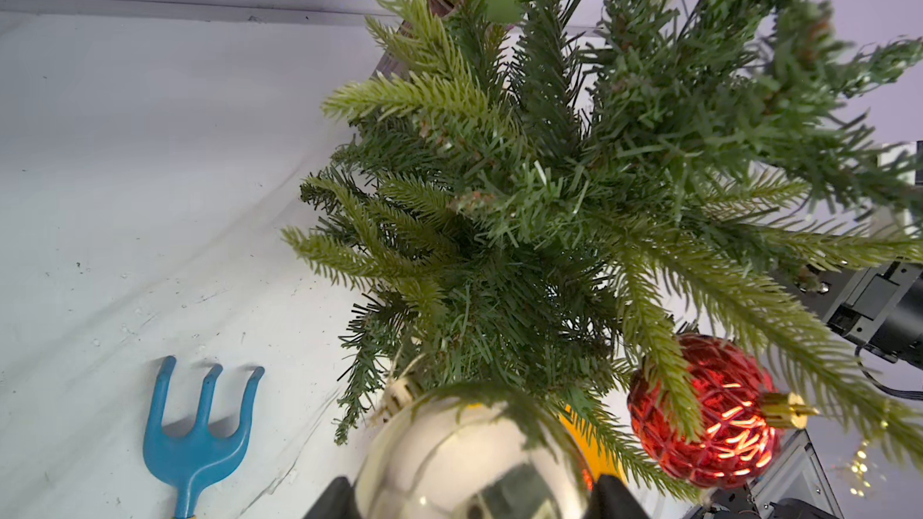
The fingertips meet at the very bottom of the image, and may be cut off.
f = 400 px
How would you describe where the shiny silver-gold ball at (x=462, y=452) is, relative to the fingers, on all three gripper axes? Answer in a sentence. That's 0.3 cm to the left, 2.7 cm up and 1.0 cm back.
